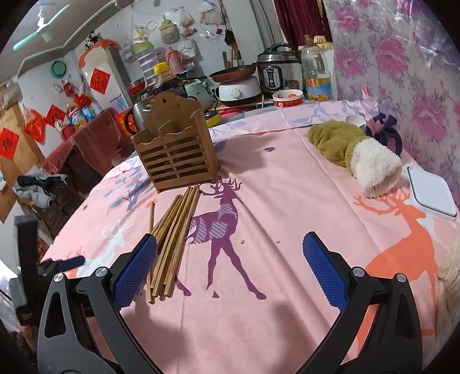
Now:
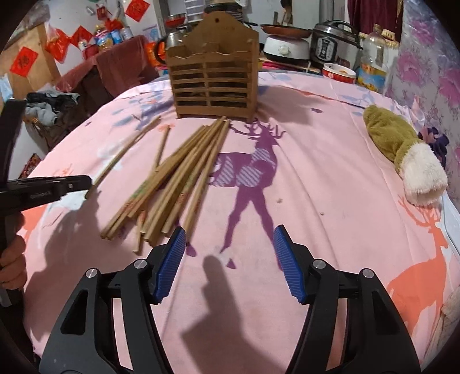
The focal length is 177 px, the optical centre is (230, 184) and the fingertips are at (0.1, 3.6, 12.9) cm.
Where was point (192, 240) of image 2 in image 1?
[186, 284]
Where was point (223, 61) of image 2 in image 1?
[178, 139]
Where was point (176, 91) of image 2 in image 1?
[150, 171]
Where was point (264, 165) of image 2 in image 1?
[228, 217]
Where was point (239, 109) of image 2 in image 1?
[203, 174]
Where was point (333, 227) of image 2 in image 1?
[289, 250]
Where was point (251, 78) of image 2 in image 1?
[204, 147]
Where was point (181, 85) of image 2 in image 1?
[153, 166]
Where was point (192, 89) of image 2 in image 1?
[162, 167]
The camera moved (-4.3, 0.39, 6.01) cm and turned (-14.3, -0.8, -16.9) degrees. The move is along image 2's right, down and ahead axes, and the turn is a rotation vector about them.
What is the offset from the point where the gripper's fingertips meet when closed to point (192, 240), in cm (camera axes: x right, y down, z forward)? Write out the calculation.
In image 1: (186, 284)
Lens distortion: too large to triangulate
Depth by eye ≈ 14.6 cm
Right of the camera ≈ -3.2 cm
Down from the camera ≈ 4.9 cm
Offset = (right, down, depth) − fingertips = (-3.2, 4.9, 14.6) − (0.1, 3.6, 12.9) = (-3.3, 1.3, 1.7) cm
Would closing now pinch that exact spot? maybe
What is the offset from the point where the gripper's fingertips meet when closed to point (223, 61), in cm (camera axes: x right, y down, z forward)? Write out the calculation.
In image 1: (178, 139)
Lens distortion: too large to triangulate
Depth by eye ≈ 21.6 cm
Right of the camera ≈ -1.0 cm
Down from the camera ≈ -18.0 cm
Offset = (right, down, depth) − fingertips = (-1.0, -18.0, 21.6) − (0.1, 3.6, 12.9) = (-1.1, -21.6, 8.7) cm
Would closing now pinch that exact spot? no
